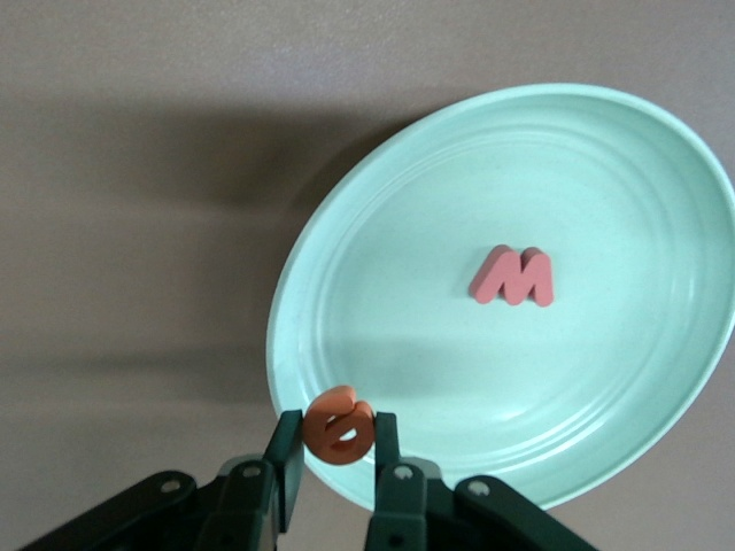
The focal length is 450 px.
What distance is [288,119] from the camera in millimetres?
159

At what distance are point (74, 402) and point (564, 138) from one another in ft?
0.748

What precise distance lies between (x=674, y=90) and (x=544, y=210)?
0.068 meters

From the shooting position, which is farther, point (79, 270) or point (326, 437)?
point (79, 270)

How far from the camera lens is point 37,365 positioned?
0.180 meters

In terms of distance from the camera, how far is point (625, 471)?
254 millimetres

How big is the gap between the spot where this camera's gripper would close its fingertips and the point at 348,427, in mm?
20

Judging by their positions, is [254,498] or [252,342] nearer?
[254,498]

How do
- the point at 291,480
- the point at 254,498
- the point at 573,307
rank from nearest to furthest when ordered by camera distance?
the point at 254,498 < the point at 291,480 < the point at 573,307

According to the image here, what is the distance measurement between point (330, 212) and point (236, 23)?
0.070 metres

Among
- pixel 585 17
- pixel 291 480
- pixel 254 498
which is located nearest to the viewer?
pixel 254 498

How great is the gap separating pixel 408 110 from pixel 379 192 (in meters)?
0.032

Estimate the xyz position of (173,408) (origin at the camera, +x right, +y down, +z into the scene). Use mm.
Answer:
(-87, 58, 196)

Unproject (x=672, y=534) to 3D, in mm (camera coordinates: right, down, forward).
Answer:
(193, 165, 282)

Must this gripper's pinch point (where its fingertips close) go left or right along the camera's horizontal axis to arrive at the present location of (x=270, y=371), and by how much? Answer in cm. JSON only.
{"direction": "left", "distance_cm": 2.6}

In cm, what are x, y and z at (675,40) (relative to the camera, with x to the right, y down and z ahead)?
(11.6, -9.0, 16.7)

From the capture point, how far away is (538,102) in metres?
0.150

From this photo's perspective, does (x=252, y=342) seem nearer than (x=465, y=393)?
Yes

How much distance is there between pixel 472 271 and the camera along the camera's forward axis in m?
0.187

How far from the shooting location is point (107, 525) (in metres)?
0.097

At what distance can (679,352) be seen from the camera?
20.5 cm

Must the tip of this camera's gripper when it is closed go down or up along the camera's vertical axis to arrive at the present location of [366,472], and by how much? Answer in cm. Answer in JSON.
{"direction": "down", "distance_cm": 3.1}

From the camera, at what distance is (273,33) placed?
14.8 centimetres

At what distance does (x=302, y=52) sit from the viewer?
5.95 inches

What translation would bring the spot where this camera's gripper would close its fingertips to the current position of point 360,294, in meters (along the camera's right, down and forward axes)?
(0.007, -0.053, 0.019)

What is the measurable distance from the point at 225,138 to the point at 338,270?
6.3 cm

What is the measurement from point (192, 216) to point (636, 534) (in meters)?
0.318
